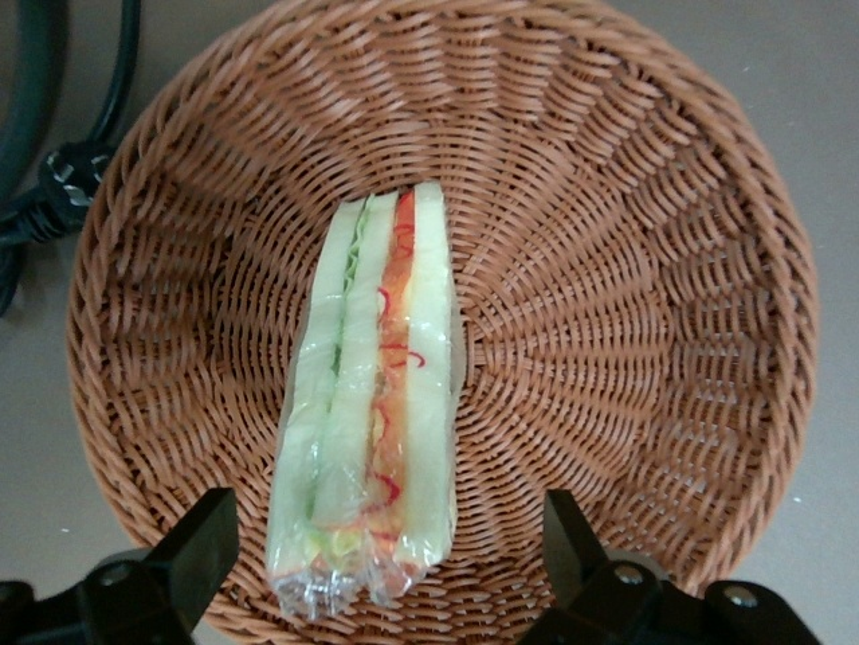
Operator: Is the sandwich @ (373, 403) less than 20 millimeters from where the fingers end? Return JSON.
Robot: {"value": false}
